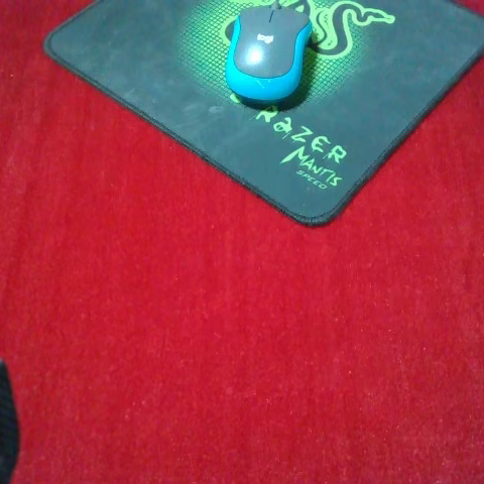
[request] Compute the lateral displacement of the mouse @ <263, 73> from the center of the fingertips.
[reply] Right: 11 millimeters
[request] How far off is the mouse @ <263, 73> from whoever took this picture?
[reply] 425 millimeters
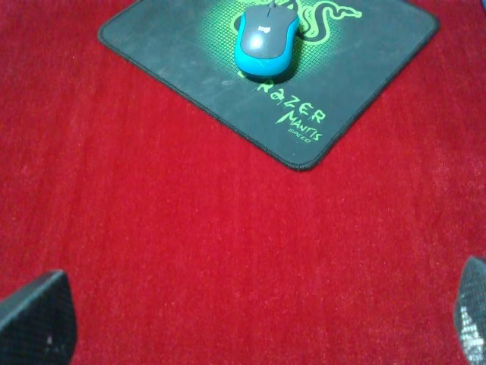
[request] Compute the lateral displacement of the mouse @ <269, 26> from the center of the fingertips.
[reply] Right: 18 millimeters
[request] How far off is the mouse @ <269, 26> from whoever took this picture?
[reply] 430 millimeters
